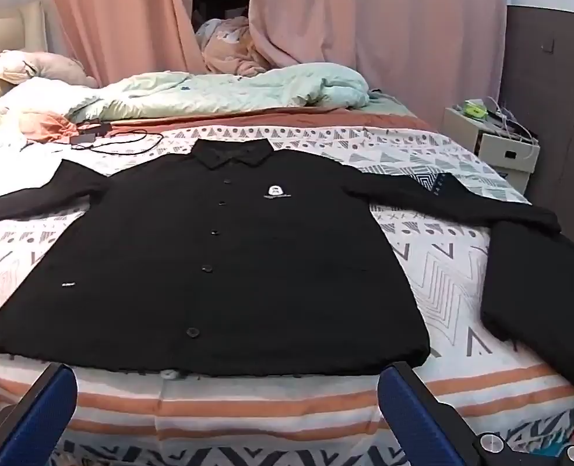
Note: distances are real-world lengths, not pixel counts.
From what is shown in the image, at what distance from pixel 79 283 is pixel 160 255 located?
0.115m

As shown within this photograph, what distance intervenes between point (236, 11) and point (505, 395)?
2180 millimetres

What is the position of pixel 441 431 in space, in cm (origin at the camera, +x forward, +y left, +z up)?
(7.5, -4.2, -4.8)

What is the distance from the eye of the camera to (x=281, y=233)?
0.530m

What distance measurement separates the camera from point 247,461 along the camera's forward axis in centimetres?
32.4

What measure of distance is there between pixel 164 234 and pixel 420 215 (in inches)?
17.43

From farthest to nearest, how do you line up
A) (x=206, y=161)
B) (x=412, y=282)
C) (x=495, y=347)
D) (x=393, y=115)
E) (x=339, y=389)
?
(x=393, y=115)
(x=206, y=161)
(x=412, y=282)
(x=495, y=347)
(x=339, y=389)

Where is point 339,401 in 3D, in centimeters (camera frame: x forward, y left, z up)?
(31.1, -5.4, -15.6)

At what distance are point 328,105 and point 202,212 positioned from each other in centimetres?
89.0

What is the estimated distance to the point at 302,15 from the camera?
1.537 m

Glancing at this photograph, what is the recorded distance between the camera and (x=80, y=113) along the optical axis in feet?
3.786

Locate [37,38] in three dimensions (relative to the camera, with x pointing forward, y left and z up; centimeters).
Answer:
(138.2, 127.8, 111.2)

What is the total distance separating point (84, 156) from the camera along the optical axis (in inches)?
34.00

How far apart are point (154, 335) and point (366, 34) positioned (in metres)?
1.764

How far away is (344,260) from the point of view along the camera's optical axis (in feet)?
1.532

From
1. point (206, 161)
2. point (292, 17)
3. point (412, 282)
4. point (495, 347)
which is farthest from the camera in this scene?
point (292, 17)

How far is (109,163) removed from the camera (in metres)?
0.815

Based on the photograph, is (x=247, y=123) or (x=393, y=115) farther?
(x=393, y=115)

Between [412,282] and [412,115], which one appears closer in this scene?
[412,282]

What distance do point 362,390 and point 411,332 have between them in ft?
0.245

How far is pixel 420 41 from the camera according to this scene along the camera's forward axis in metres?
1.595

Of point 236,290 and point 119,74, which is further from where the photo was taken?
point 119,74

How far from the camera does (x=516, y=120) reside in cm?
162.4
